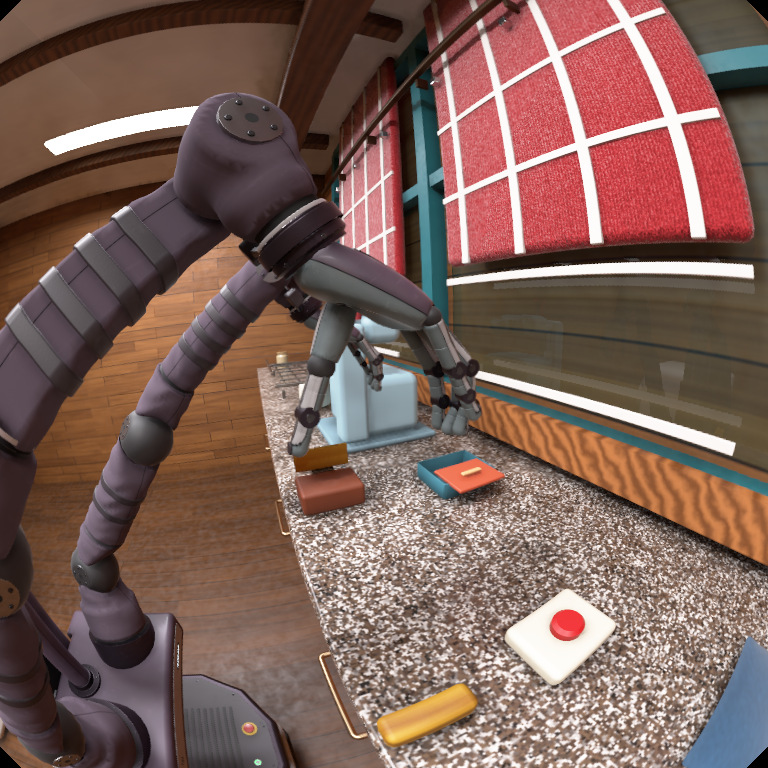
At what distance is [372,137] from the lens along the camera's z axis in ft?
4.061

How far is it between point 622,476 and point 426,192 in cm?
109.2

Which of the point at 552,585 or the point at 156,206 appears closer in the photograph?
the point at 156,206

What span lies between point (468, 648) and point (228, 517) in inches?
83.71

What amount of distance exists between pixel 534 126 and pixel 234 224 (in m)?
0.752

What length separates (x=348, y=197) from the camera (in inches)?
66.83

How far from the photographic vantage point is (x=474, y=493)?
0.637 meters

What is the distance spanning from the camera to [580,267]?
519mm

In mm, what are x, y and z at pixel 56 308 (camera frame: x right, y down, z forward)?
(-205, -47, 119)

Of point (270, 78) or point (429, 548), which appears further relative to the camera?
point (270, 78)

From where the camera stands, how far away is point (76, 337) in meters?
0.130

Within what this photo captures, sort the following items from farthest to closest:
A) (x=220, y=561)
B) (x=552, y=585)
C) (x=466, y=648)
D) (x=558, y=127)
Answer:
(x=220, y=561), (x=558, y=127), (x=552, y=585), (x=466, y=648)

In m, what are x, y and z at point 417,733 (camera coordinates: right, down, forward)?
(0.030, 0.315, 0.160)

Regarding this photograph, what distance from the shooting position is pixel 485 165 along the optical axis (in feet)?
2.275

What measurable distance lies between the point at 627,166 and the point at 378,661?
33.51 inches

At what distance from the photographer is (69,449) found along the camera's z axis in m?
1.964

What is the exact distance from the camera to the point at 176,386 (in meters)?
0.426

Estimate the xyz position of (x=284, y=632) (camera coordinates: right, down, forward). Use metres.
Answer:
(-0.445, 1.112, 1.071)

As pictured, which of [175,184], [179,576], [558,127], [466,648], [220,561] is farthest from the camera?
[220,561]

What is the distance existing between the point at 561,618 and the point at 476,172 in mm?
989

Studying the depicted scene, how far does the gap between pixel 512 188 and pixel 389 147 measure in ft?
2.735

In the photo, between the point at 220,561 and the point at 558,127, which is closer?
the point at 558,127

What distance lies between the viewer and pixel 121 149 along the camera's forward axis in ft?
3.995
